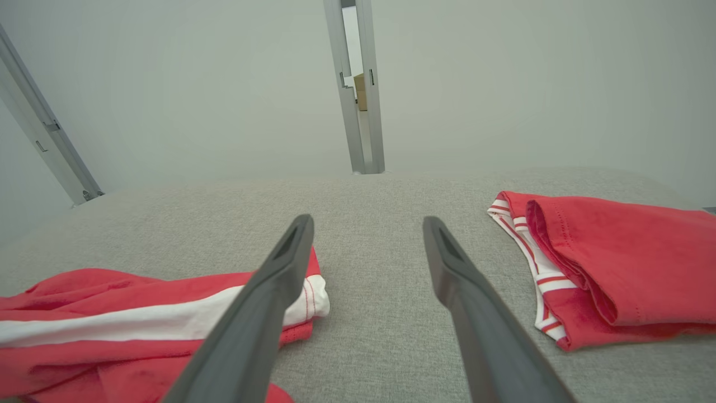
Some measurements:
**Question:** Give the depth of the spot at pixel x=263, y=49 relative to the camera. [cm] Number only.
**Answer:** 67.0

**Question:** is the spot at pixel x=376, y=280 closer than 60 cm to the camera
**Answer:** Yes.

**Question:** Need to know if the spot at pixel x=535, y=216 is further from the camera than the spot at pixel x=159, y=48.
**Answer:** No.

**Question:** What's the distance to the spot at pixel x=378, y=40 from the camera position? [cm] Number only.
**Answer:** 61.6

